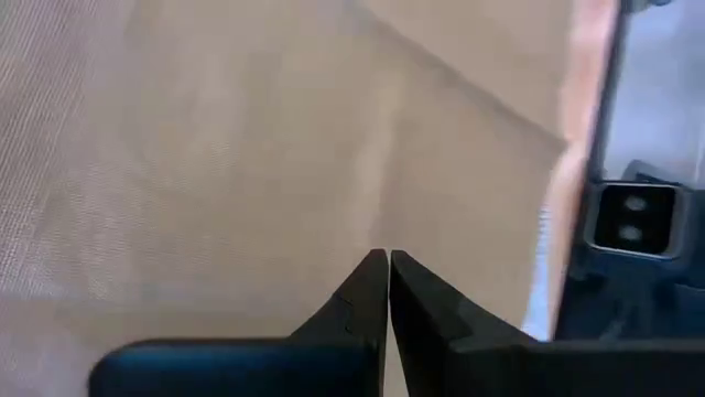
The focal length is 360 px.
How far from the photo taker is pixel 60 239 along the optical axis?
86 mm

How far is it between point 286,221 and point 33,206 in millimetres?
64

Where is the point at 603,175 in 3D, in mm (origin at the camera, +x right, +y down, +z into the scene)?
(166, -17, 237)

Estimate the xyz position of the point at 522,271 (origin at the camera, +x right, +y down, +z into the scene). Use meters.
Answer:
(0.096, 0.040, 0.203)

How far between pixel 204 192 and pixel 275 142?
2.7 cm

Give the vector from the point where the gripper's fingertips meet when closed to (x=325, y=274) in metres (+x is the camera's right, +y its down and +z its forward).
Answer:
(-0.021, 0.007, 0.019)

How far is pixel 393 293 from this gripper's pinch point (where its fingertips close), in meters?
0.020

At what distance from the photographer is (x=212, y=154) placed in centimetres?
10.5

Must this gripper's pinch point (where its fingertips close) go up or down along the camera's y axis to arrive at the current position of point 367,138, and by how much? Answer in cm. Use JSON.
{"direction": "up", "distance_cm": 4.3}

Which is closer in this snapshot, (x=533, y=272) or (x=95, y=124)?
(x=95, y=124)

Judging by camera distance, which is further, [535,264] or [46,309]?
[535,264]

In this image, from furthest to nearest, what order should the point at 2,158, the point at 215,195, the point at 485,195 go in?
the point at 485,195 → the point at 215,195 → the point at 2,158

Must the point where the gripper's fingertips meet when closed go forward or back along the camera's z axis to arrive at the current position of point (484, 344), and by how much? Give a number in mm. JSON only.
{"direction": "back", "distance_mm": 54}

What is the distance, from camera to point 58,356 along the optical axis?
87mm

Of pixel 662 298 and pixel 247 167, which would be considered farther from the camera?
pixel 662 298

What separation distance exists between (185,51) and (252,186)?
42 millimetres

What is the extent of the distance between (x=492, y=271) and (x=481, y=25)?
123 millimetres

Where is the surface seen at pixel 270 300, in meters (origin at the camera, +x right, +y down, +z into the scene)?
(-0.028, 0.032, 0.117)

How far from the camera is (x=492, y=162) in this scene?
18.1 cm

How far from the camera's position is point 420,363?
72 mm

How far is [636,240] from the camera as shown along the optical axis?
206 mm

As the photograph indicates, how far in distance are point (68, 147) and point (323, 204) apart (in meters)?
0.072

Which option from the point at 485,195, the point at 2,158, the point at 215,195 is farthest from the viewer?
the point at 485,195

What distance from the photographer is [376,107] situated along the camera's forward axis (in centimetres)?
13.7

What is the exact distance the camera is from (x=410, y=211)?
0.493ft

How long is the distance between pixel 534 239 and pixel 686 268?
0.079 metres

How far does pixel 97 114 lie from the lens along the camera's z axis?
0.291ft
